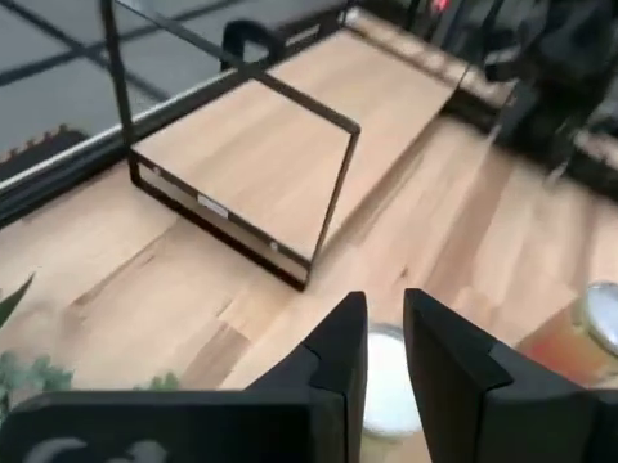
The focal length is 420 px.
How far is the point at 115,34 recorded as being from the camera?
0.310 metres

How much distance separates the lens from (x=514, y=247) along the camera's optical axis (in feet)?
1.552

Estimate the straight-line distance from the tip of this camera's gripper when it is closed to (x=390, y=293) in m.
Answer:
0.298

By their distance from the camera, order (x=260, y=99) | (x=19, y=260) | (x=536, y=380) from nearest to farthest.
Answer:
(x=536, y=380)
(x=19, y=260)
(x=260, y=99)

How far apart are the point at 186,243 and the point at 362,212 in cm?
18.7

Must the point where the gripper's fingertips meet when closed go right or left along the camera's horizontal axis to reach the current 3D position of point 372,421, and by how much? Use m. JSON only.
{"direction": "right", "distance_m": 0.028}

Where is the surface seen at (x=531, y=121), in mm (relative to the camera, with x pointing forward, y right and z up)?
(575, 320, 159)

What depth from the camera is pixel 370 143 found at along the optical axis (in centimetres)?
47.0

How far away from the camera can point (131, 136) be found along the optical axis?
0.386 metres

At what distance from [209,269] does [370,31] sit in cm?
60.3

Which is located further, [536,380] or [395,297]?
[395,297]

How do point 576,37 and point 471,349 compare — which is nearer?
point 471,349

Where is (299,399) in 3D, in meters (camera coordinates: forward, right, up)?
(0.035, -0.001, -0.014)

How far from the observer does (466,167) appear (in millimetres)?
556

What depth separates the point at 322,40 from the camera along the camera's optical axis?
0.652 m

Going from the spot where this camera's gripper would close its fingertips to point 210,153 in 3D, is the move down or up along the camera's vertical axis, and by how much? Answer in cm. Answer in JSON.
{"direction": "up", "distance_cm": 9.4}

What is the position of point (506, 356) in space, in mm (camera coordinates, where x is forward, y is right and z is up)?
(65, 32, -20)

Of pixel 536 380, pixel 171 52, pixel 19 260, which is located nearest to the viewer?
pixel 536 380

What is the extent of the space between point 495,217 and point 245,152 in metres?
0.310

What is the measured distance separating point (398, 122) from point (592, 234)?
0.298 m

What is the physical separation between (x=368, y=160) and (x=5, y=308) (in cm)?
33.3

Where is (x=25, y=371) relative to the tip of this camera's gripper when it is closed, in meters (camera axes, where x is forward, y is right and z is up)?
(0.139, -0.179, -0.059)

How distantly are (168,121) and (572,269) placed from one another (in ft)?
1.613

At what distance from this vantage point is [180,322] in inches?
13.43

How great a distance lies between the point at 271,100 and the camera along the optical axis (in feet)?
1.589

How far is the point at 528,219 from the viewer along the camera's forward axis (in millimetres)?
512

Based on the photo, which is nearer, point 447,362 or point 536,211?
point 447,362
